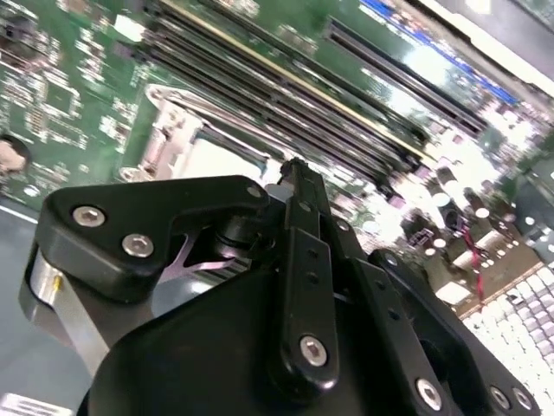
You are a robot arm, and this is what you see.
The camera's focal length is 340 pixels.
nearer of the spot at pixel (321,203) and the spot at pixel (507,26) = spot at pixel (507,26)
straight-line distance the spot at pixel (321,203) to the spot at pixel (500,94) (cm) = 10.4
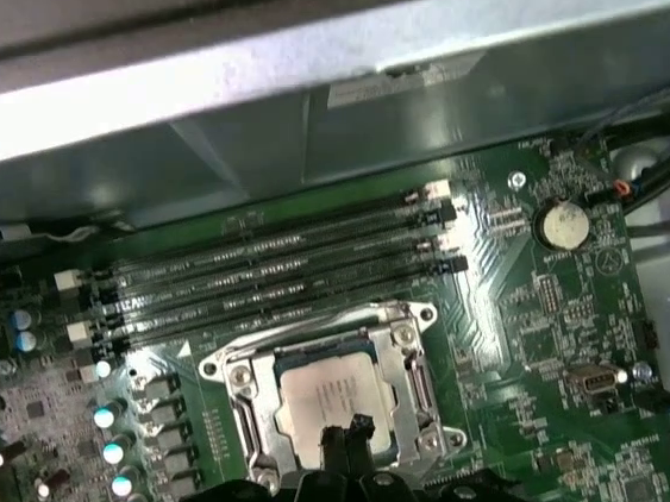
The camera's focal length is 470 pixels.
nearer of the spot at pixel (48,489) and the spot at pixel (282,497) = spot at pixel (282,497)
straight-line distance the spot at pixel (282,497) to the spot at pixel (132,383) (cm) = 12.2
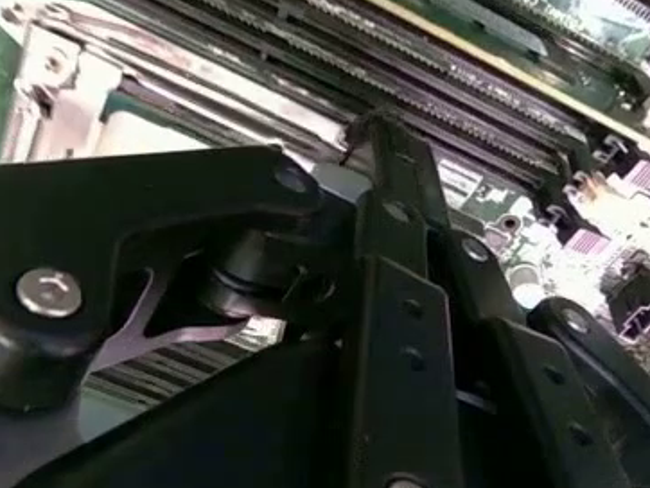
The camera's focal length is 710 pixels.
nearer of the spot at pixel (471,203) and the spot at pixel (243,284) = spot at pixel (243,284)
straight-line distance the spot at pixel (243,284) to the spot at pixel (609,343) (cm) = 6.4
